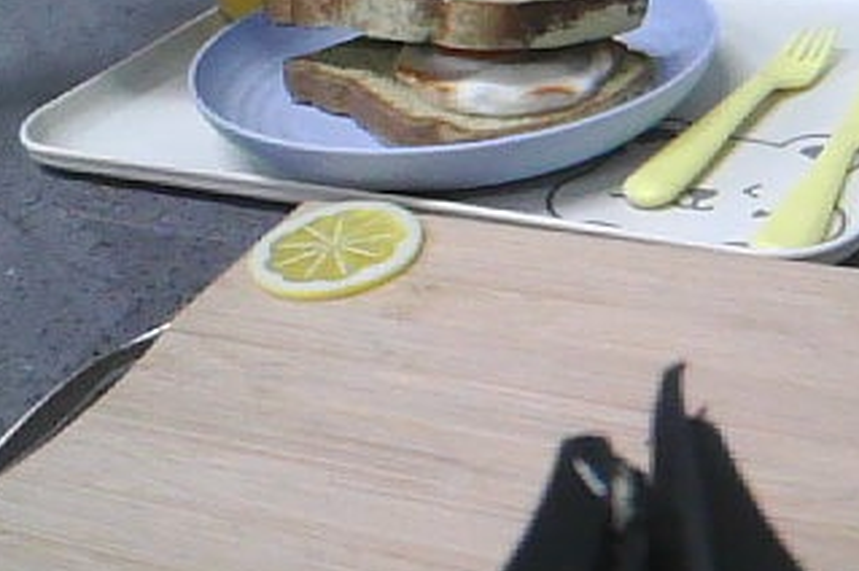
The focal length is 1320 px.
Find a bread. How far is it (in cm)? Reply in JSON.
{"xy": [475, 4], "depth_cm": 49.4}
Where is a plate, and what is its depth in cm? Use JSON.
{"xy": [241, 98], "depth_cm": 56.2}
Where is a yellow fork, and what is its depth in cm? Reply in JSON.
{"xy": [666, 173], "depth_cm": 49.9}
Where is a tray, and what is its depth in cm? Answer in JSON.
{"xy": [127, 125], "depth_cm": 59.3}
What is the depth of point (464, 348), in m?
0.399
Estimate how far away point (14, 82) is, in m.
0.650
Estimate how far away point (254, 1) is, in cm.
65.5
